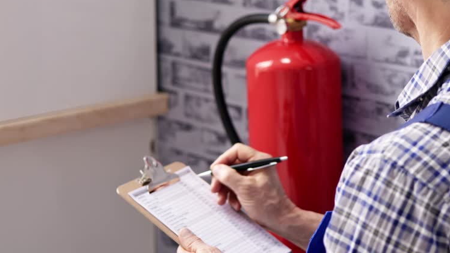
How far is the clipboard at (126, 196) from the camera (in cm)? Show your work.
Endpoints: (174, 161), (175, 243)
Physical size ≈ 12.9 cm
Size in pixels = √((175 − 174)² + (243 − 161)²) = 82 px
Focal length ≈ 1160 px
Depth = focal length × physical size ÷ size in pixels = 1160 × 12.9 ÷ 82 = 182.5 cm
